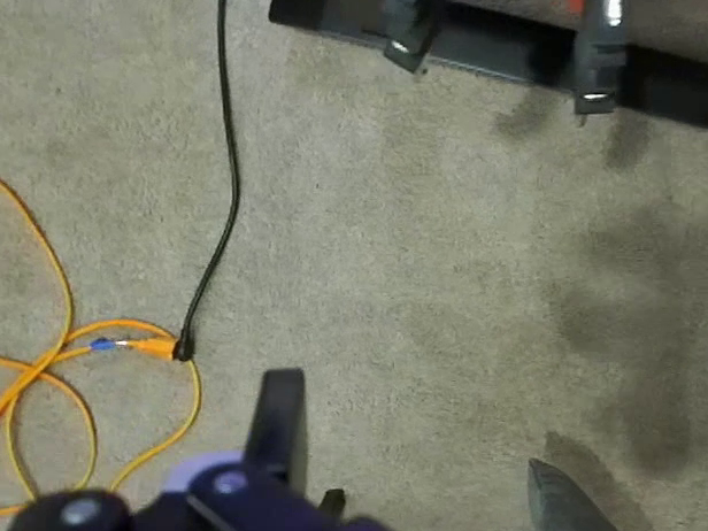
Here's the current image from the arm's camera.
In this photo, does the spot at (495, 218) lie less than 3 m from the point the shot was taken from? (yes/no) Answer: yes
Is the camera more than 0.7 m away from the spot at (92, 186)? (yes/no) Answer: yes
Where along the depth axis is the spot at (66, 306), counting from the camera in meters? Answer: 1.35 m
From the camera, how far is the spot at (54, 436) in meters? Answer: 1.36 m
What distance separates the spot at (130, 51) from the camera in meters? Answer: 1.31 m
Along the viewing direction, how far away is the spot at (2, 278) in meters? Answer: 1.37 m
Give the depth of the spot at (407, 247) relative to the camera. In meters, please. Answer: 1.25 m
